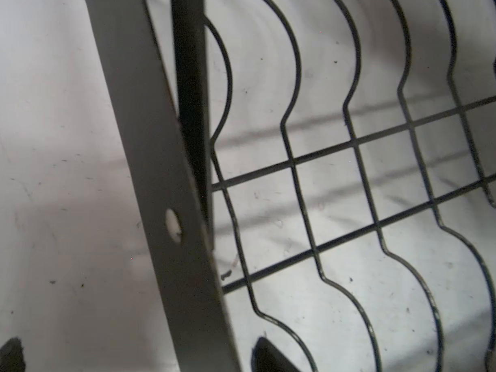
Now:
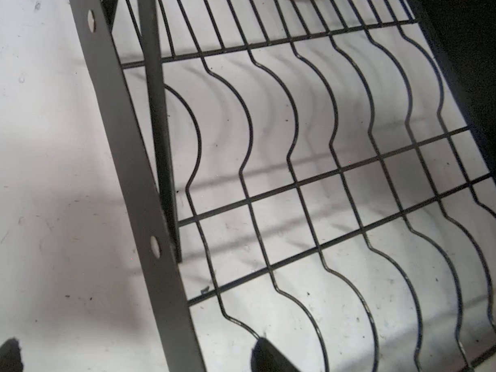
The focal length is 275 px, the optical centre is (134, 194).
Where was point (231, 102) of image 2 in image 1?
[267, 34]
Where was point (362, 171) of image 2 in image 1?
[437, 127]
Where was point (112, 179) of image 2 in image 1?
[111, 134]
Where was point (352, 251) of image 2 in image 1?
[415, 229]
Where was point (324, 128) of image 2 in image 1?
[391, 70]
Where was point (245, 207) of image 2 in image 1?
[286, 172]
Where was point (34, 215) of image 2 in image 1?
[7, 178]
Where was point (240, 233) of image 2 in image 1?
[272, 204]
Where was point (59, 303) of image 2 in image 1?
[42, 291]
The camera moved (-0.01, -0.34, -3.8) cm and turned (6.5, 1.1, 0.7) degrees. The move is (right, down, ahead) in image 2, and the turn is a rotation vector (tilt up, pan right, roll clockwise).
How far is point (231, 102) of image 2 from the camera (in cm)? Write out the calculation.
In image 1: (267, 34)
Lens distortion: small, but non-square pixels can throw off triangulation
Depth ~ 18.2 cm
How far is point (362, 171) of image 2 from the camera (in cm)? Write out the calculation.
In image 1: (437, 127)
Lens distortion: small
Corrected for the turn = (437, 127) rotated by (-6.5, -1.1, -0.7) degrees = (419, 157)
Parallax in x = 419 - 362 = 57 px
Pixels from centre = 419 - 134 = 285 px
Depth = (focal length * move right - pixels from centre * move ahead) / parallax = (275 * (-0.01) - 285 * (-3.8)) / 57 = (-2.75 - (-1083)) / 57 = 1080.25 / 57 = 19.0 cm
